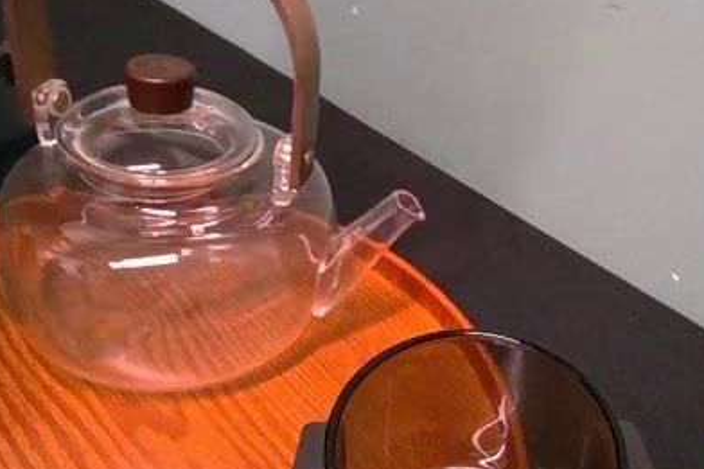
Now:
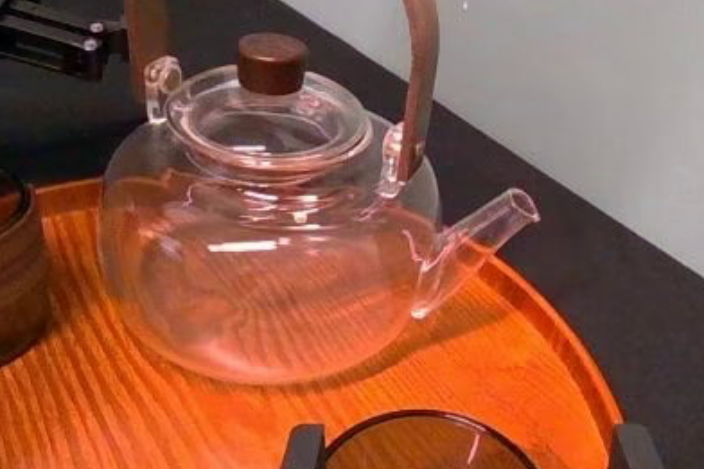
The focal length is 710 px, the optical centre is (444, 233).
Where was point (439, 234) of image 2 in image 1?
[334, 235]
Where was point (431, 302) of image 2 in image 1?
[331, 300]
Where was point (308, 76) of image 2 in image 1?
[197, 92]
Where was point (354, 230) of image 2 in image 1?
[254, 237]
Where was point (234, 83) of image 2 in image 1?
[124, 103]
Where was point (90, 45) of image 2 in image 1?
out of view
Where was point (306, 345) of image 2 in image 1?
[213, 351]
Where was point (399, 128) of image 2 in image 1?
[288, 140]
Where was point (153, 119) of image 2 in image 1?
[44, 141]
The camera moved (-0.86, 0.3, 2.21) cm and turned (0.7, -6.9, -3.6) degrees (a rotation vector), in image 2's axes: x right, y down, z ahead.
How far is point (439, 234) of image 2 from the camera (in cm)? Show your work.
Match in image 1: (334, 235)
Lens distortion: small
Without the rotation = (334, 235) rotated by (-0.7, 6.9, 3.6) degrees = (420, 239)
Parallax in x = 420 − 439 = -19 px
Pixels from centre = 420 − 444 = -24 px
Depth = (focal length × move right − pixels from centre × move ahead) / parallax = (710 × (-0.86) − (-24) × 2.21) / (-19) = (-610.6 − (-53.04)) / (-19) = -557.56 / (-19) = 29.3 cm
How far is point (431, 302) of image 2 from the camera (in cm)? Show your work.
Match in image 1: (331, 300)
Lens distortion: small
Without the rotation = (331, 300) rotated by (-0.7, 6.9, 3.6) degrees = (413, 303)
Parallax in x = 413 − 431 = -18 px
Pixels from centre = 413 − 444 = -31 px
Depth = (focal length × move right − pixels from centre × move ahead) / parallax = (710 × (-0.86) − (-31) × 2.21) / (-18) = (-610.6 − (-68.51)) / (-18) = -542.09 / (-18) = 30.1 cm
